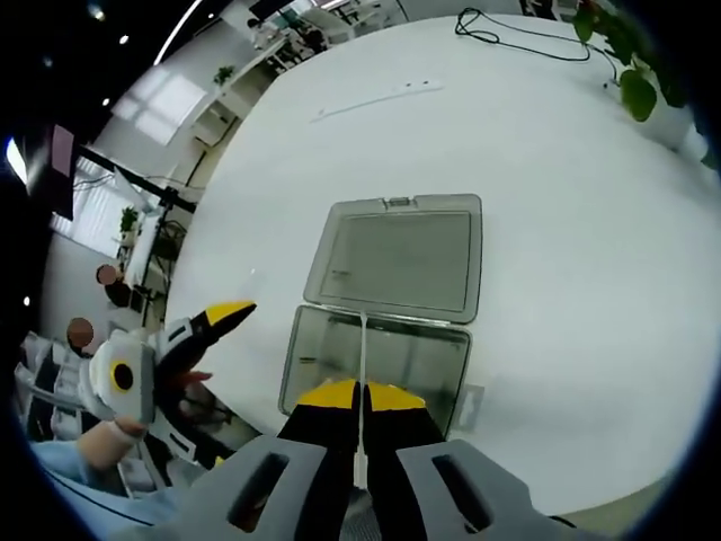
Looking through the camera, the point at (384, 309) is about 0.199 meters away.
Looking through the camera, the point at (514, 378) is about 0.159 meters away.
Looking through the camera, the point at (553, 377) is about 0.141 meters away.
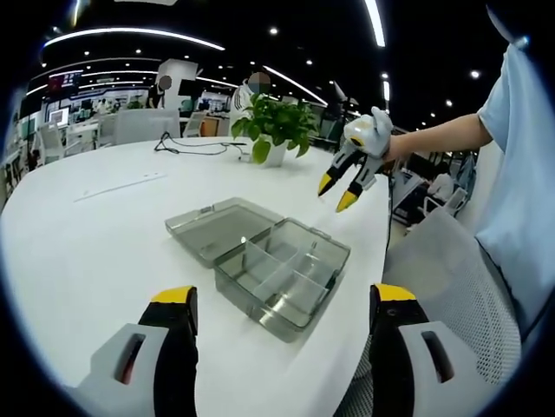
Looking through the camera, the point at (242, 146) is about 1.002 meters away.
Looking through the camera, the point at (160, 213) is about 0.292 meters away.
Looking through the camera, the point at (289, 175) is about 0.697 meters away.
